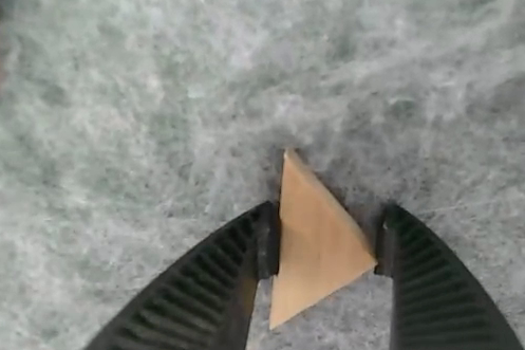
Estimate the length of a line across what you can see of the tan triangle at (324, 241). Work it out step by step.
True size ≈ 2.1 cm
Opposite edges: (280, 238), (370, 246)
Size in the image = sqrt((370 - 280)^2 + (246 - 238)^2) = 90 px
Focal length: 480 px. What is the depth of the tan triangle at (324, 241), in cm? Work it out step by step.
Depth = focal length * true size / size in the image = 480 * 2.1 / 90 = 11.2 cm
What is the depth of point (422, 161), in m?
0.114
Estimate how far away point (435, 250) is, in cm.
10.4
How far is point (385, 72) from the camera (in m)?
0.106
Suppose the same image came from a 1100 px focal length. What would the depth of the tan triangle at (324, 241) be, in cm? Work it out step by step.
Depth = focal length * true size / size in the image = 1100 * 2.1 / 90 = 25.7 cm
